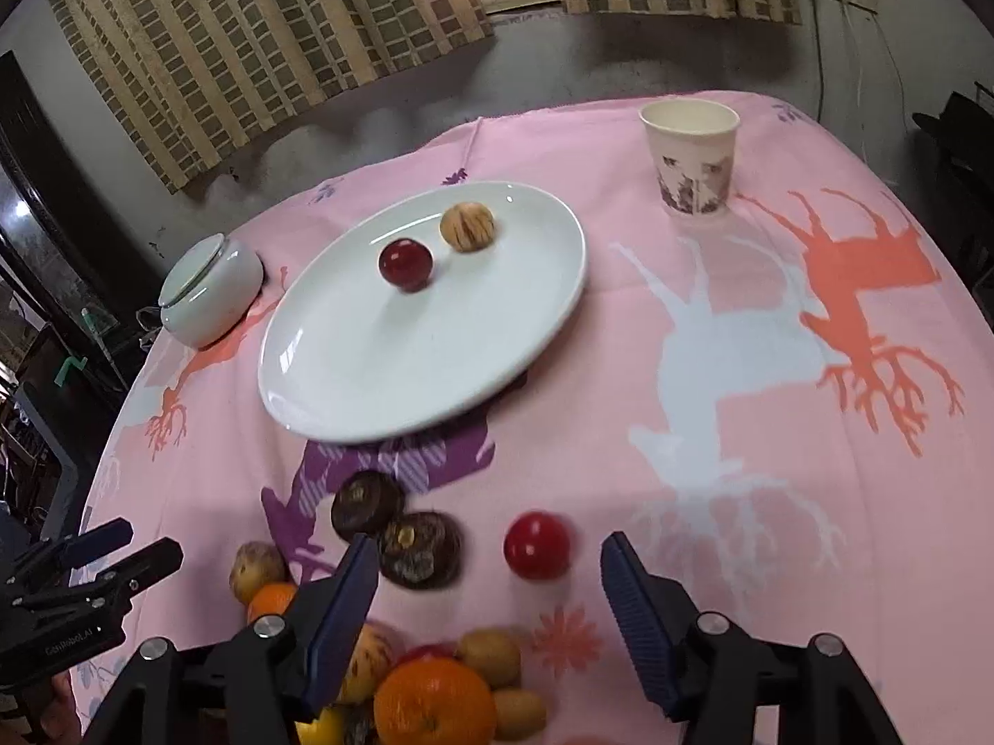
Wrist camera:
If the screen darkens row by row starting at the bottom, which of the paper cup or the small red tomato at 538,545 goes dark first? -> The small red tomato
If every pixel's x were replaced by width minus x, which side would the paper cup land on, left or right? -> Left
A tray lid slides in from the camera's right side. Which is hidden last: the tan striped fruit at 468,226 or the paper cup? -> The tan striped fruit
Would it be a mistake to say the dark red plum is farther from the camera than the small red tomato at 538,545? -> No
